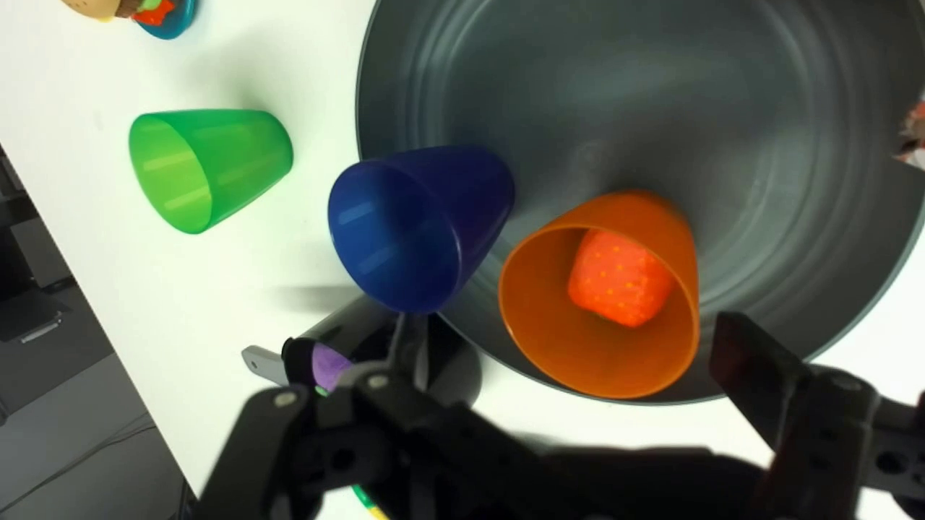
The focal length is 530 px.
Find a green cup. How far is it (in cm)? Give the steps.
Pixel: (223, 162)
Edges: (207, 109), (216, 224)
Span in pixels = sqrt((216 - 207)^2 + (224 - 109)^2) = 115 px
Physical span: about 7.3 cm
Depth = focal length * physical span / span in pixels = 530 * 7.3 / 115 = 33.6 cm
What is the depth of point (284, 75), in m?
0.356
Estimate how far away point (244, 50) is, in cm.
36.4
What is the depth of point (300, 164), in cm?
38.5
